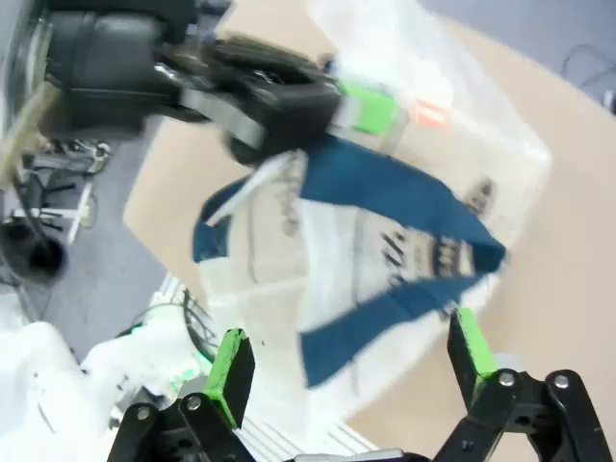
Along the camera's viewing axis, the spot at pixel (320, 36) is 19.8 inches out.
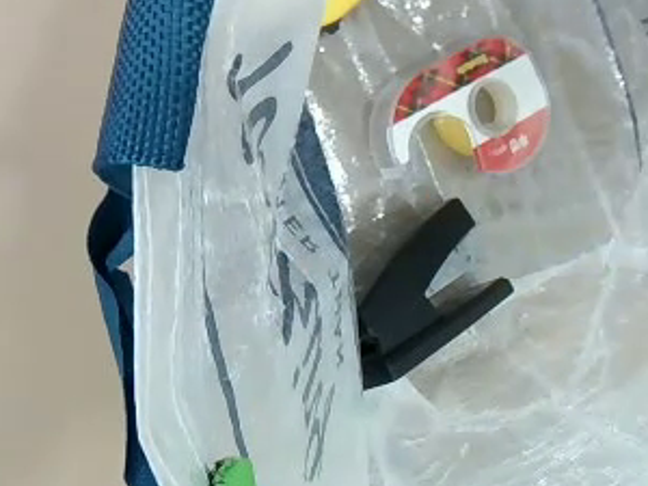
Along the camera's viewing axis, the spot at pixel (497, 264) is 14.5 inches out.
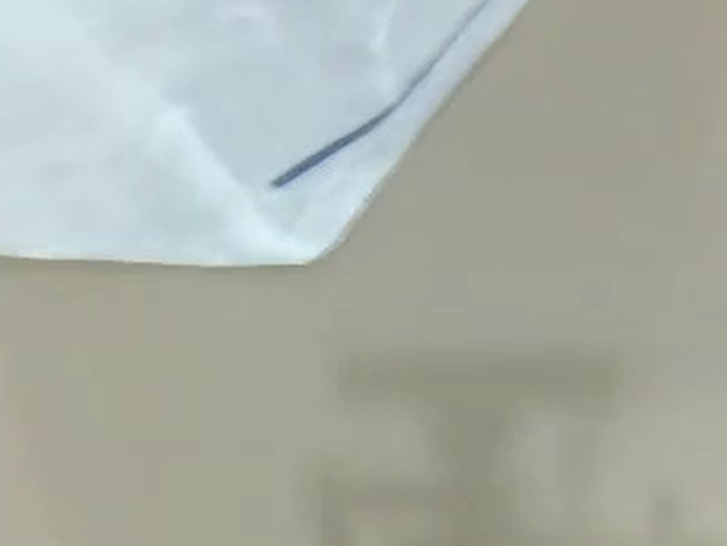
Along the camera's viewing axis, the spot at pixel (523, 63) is 10.7 inches out.
